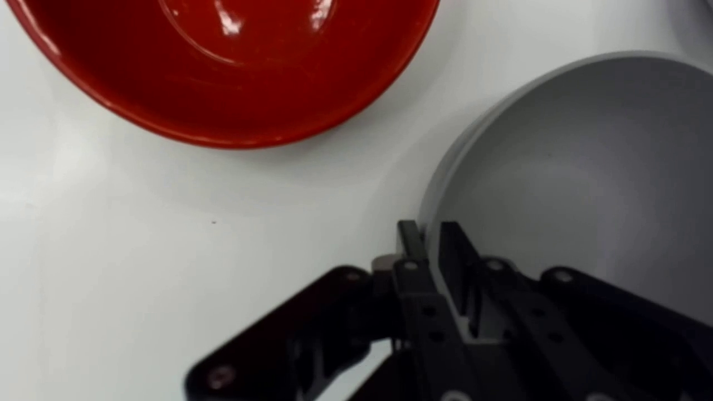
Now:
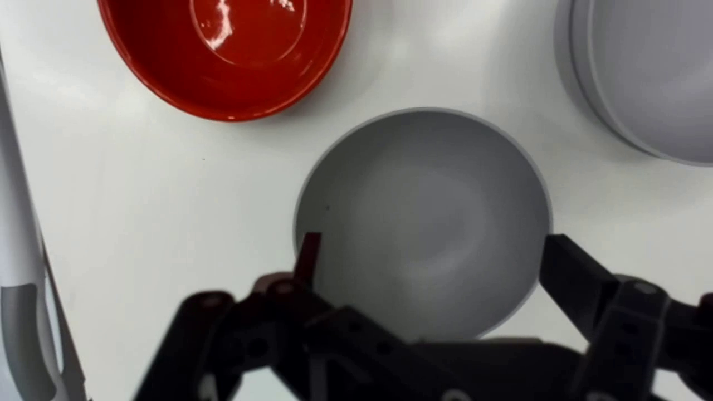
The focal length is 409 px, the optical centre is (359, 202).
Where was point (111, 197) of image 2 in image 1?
[65, 313]
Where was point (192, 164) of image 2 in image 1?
[193, 231]
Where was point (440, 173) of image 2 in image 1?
[557, 169]
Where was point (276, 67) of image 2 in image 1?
[305, 59]
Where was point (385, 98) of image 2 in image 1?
[466, 78]
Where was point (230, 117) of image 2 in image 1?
[273, 137]
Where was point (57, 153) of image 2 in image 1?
out of view
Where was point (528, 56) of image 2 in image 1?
out of view
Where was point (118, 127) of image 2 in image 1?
[61, 199]
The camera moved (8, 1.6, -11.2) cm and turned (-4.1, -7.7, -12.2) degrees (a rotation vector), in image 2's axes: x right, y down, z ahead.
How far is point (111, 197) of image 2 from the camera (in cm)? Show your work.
In image 1: (65, 313)
Lens distortion: small
With the camera's turn undone = (65, 313) rotated by (4.1, 7.7, 12.2) degrees = (132, 222)
Disparity in y = 222 - 197 = 25 px
Pixels from centre = 222 - 202 = 20 px
Depth = (focal length * move down - pixels from centre * move ahead) / disparity = (409 * 1.6 - 20 * (-11.2)) / 25 = (654.4 - (-224)) / 25 = 878.4 / 25 = 35.1 cm
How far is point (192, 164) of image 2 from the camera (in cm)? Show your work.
In image 1: (193, 231)
Lens distortion: small
With the camera's turn undone = (193, 231) rotated by (4.1, 7.7, 12.2) degrees = (254, 173)
Disparity in x = 254 - 192 = 62 px
Pixels from centre = 254 - 359 = -105 px
Depth = (focal length * move right - pixels from centre * move ahead) / disparity = (409 * 8 - (-105) * (-11.2)) / 62 = (3272 - 1176) / 62 = 2096 / 62 = 33.8 cm
